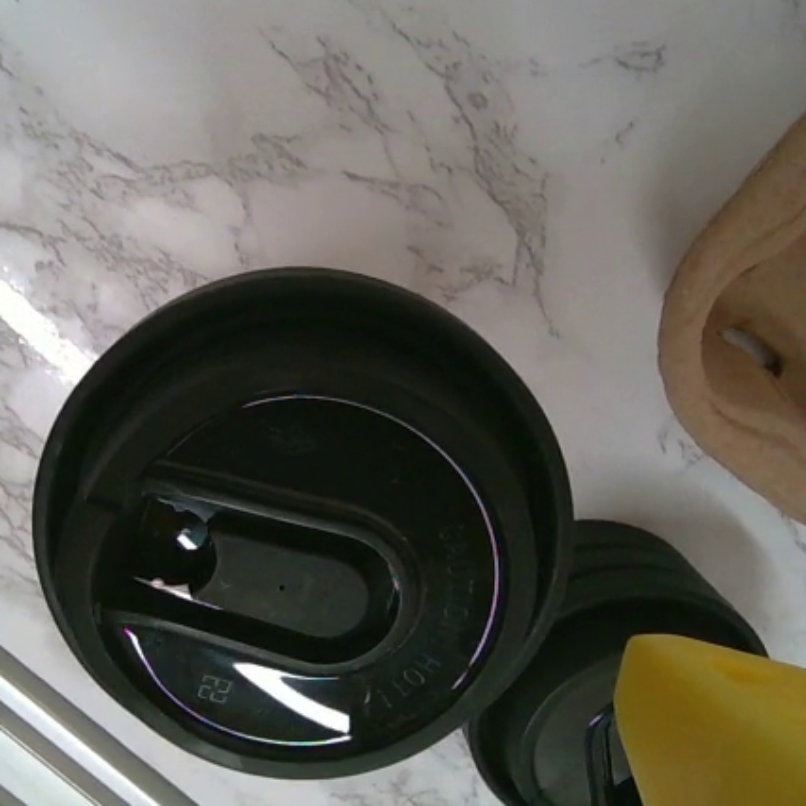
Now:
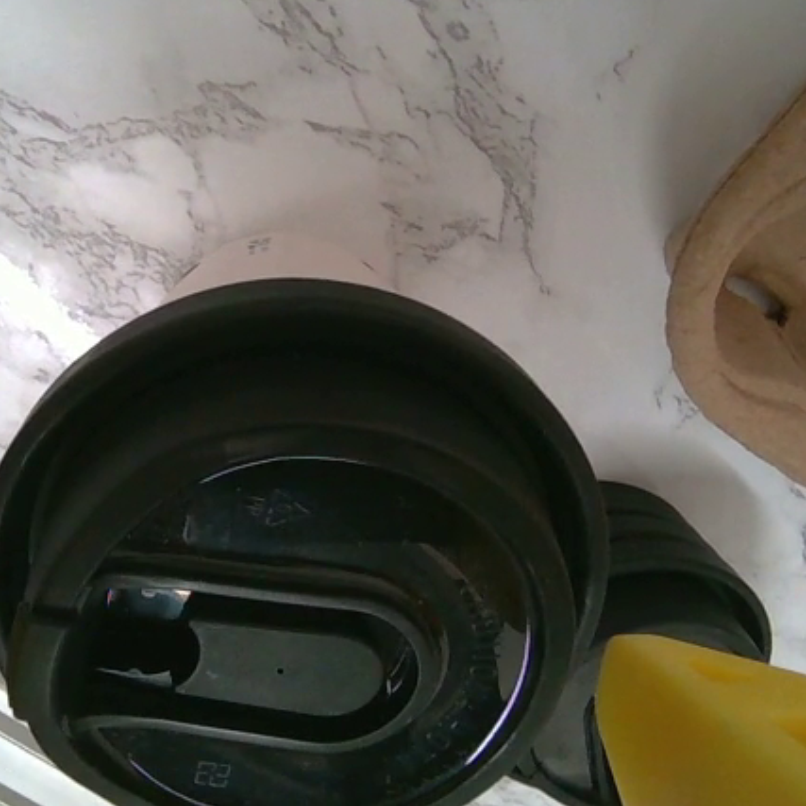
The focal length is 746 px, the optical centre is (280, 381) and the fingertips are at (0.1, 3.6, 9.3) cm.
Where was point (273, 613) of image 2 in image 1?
[282, 532]
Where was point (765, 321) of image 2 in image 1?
[760, 370]
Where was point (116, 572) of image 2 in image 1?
[155, 479]
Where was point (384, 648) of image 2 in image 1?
[371, 577]
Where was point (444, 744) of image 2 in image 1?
[419, 681]
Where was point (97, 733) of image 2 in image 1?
[121, 630]
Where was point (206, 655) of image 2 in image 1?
[221, 566]
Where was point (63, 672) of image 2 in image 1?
[102, 563]
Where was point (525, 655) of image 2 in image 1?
[494, 600]
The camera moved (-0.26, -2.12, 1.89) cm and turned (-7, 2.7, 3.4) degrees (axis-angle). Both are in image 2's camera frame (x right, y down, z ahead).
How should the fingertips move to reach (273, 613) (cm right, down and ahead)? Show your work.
Match in image 1: (282, 532)
Lens distortion: small
Corrected for the turn = (282, 532) rotated by (7, -2.7, -3.4) degrees = (253, 440)
Parallax in y = 440 − 613 = -173 px
Pixels from centre = 440 − 381 = 59 px
Depth = (focal length × move down − pixels from centre × move ahead) ÷ parallax = (746 × (-2.12) − 59 × 1.89) ÷ (-173) = (-1581.52 − 111.51) ÷ (-173) = -1693.03 ÷ (-173) = 9.8 cm
Right of the camera = (x − centre x) × depth ÷ focal length = (273 − 280) × 9.8 ÷ 746 = -0.1 cm
Down from the camera = (y − centre y) × depth ÷ focal length = (613 − 381) × 9.8 ÷ 746 = 3.0 cm
Offset = (right, down, depth) − fingertips = (-0.1, 3.0, 9.8) − (0.1, 3.6, 9.3) = (-0.2, -0.6, 0.5) cm
If I closed now, would that point be between the fingertips? maybe
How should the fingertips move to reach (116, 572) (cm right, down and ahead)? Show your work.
Match in image 1: (155, 479)
Lens distortion: small
Corrected for the turn = (155, 479) rotated by (7, -2.7, -3.4) degrees = (123, 396)
Parallax in y = 396 − 572 = -176 px
Pixels from centre = 396 − 381 = 15 px
Depth = (focal length × move down − pixels from centre × move ahead) ÷ parallax = (746 × (-2.12) − 15 × 1.89) ÷ (-176) = (-1581.52 − 28.35) ÷ (-176) = -1609.87 ÷ (-176) = 9.1 cm
Right of the camera = (x − centre x) × depth ÷ focal length = (116 − 280) × 9.1 ÷ 746 = -2.0 cm
Down from the camera = (y − centre y) × depth ÷ focal length = (572 − 381) × 9.1 ÷ 746 = 2.3 cm
Offset = (right, down, depth) − fingertips = (-2.0, 2.3, 9.1) − (0.1, 3.6, 9.3) = (-2.1, -1.3, -0.2) cm
If I closed now, would that point be between the fingertips? maybe
